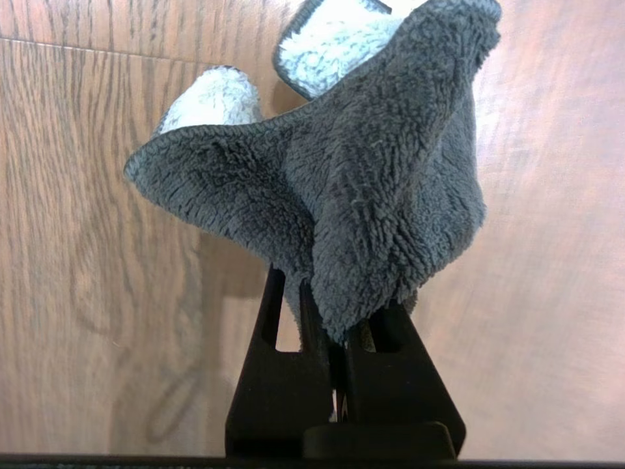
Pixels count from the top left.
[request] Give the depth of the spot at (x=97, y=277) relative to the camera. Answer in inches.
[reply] Approx. 11 inches
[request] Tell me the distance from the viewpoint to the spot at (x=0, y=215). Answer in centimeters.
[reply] Approx. 26 centimeters
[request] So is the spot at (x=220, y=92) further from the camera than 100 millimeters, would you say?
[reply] Yes
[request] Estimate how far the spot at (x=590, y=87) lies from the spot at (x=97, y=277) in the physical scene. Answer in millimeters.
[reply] Approx. 325 millimeters
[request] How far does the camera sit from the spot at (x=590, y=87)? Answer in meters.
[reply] Approx. 0.24 meters
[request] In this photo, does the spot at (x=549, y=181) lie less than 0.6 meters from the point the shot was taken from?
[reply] Yes
